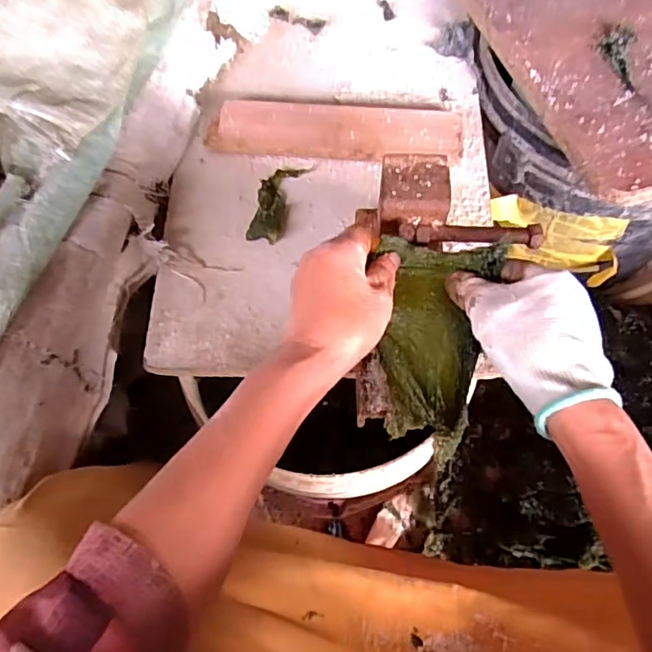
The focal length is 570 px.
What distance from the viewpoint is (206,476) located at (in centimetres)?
29.9

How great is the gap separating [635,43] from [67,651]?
0.706m

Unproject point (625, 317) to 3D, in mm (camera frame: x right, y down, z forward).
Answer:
(383, -11, 722)

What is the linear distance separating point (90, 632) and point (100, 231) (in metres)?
0.356

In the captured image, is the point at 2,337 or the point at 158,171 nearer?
the point at 2,337

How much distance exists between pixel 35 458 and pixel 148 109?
367mm

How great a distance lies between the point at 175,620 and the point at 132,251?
378 millimetres

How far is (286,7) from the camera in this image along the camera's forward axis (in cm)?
70.3

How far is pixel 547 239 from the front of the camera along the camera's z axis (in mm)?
718

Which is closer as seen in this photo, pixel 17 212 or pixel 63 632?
pixel 63 632

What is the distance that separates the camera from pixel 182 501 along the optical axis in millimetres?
291

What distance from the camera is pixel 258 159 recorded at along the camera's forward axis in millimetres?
616

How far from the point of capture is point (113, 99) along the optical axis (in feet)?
1.797

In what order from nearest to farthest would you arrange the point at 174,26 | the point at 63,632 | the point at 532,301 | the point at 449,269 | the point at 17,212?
the point at 63,632 → the point at 532,301 → the point at 449,269 → the point at 17,212 → the point at 174,26

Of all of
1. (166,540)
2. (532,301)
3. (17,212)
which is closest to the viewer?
(166,540)

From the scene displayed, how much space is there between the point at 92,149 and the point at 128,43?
0.114 metres

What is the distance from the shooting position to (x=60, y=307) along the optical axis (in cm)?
47.6

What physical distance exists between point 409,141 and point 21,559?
49.9 centimetres

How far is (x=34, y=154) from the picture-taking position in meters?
0.527

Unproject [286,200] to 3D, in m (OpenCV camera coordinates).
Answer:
(-0.042, -0.131, 0.590)

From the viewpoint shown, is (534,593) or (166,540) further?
(534,593)

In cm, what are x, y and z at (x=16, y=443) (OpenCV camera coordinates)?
(-23.2, 8.8, 42.5)

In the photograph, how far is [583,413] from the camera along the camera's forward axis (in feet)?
1.065
